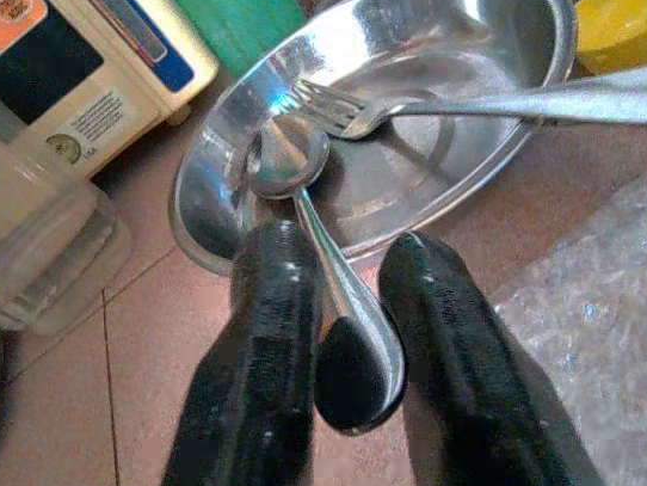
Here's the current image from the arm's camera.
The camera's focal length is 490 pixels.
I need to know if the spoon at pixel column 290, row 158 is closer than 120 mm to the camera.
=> no
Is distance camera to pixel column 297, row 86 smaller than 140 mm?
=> no
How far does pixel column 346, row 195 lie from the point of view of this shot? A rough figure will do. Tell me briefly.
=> Depth: 197 mm.
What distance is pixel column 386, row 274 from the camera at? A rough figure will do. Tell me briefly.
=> Pixel column 386, row 274 sits about 93 mm away.
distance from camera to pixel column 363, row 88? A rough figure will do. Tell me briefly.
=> It's roughly 233 mm from the lens.
